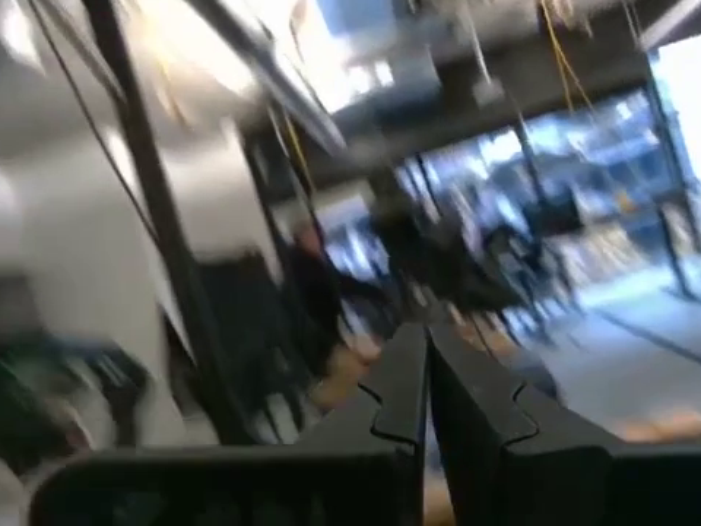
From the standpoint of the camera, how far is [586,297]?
4327mm

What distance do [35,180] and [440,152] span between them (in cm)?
335.0

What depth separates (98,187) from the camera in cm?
401.1

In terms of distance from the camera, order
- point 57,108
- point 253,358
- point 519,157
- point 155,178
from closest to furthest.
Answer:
point 155,178
point 253,358
point 57,108
point 519,157

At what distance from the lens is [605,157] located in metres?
4.154

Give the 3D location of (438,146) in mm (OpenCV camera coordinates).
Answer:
(802, -1049, 4271)

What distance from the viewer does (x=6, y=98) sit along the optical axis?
353.4 centimetres

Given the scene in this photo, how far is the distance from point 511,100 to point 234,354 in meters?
3.336

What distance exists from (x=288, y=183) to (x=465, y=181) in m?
1.576

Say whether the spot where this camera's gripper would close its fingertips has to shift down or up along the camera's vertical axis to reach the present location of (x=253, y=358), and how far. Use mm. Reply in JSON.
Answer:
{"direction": "down", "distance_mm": 405}

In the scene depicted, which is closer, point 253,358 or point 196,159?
point 253,358

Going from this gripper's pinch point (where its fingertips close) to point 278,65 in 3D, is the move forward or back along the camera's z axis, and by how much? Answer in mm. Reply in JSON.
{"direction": "forward", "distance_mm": 3274}

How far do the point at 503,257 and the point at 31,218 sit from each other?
4.443 m

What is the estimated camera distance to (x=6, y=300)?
3932mm

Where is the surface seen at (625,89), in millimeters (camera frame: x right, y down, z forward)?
(2449, -1543, 4038)

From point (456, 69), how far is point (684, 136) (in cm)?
210.6

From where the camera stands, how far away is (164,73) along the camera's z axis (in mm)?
3455

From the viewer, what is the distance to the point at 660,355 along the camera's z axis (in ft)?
10.236

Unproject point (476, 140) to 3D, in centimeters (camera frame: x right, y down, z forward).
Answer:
(114.2, -110.1, 423.4)

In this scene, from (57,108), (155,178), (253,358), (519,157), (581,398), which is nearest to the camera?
(155,178)

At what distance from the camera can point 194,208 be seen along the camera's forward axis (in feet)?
13.531

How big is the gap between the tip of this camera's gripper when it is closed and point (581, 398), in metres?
3.265

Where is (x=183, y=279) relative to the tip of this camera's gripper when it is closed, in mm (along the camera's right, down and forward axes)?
(-275, 7, 651)

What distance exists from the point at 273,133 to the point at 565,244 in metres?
2.804

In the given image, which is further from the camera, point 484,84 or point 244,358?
point 484,84

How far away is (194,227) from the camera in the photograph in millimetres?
4183
